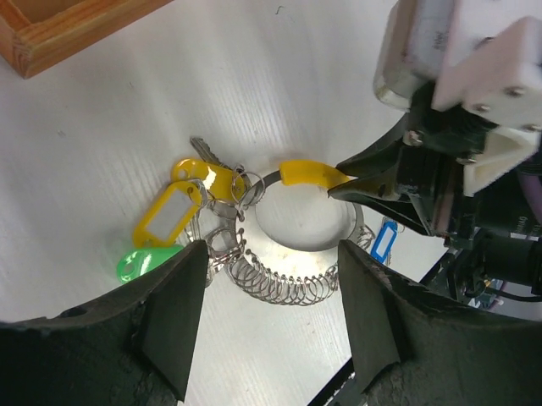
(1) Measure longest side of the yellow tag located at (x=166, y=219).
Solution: That's around 4.4 cm.
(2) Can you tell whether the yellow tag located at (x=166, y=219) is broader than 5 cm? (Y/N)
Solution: N.
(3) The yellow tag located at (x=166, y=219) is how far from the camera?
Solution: That's 19.1 cm.
